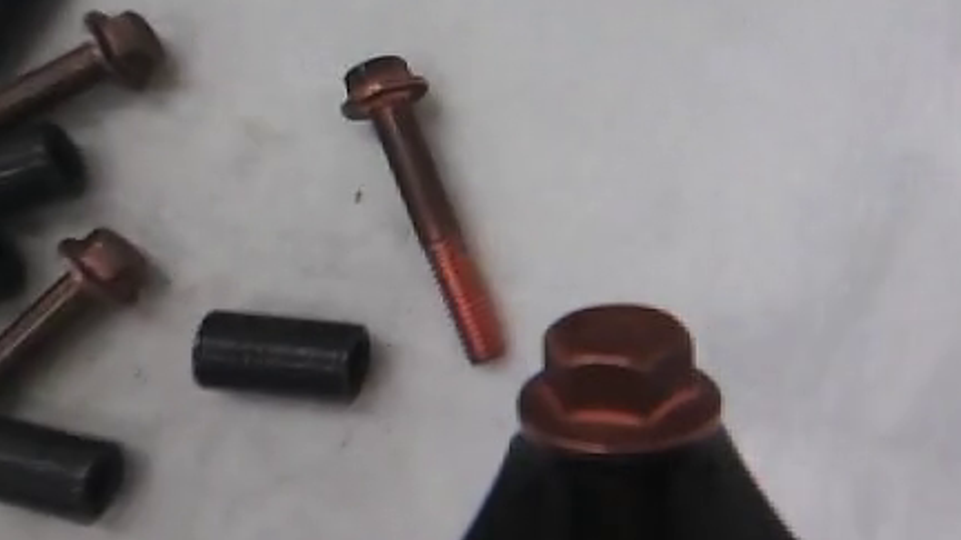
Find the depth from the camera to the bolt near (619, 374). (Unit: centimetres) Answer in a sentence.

The distance from the camera to the bolt near (619, 374) is 9.9 centimetres.

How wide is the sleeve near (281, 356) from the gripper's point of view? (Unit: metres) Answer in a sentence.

Side to side, the width of the sleeve near (281, 356) is about 0.016 metres.

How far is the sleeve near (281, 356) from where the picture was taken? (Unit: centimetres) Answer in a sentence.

From where the picture was taken, the sleeve near (281, 356) is about 22.5 centimetres away.

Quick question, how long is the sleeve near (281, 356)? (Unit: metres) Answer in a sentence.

The span of the sleeve near (281, 356) along its longest direction is 0.036 metres.

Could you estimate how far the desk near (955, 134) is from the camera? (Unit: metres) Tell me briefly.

The desk near (955, 134) is at a depth of 0.246 metres.

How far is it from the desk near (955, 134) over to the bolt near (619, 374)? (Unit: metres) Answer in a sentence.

The desk near (955, 134) and the bolt near (619, 374) are 0.168 metres apart.

